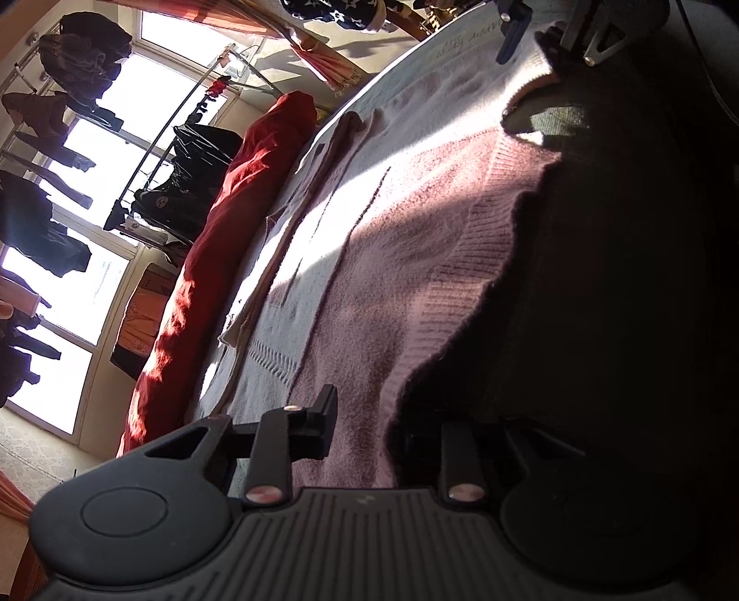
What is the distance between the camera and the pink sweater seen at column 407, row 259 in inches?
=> 7.8
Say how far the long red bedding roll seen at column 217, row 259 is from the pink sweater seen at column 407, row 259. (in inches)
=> 28.6
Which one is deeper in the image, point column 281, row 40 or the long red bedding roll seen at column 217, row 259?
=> point column 281, row 40
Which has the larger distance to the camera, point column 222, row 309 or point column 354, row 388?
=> point column 222, row 309
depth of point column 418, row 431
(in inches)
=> 3.8
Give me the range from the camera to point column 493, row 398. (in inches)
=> 4.8
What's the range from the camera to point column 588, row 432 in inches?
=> 3.7
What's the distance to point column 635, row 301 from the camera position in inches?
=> 3.7
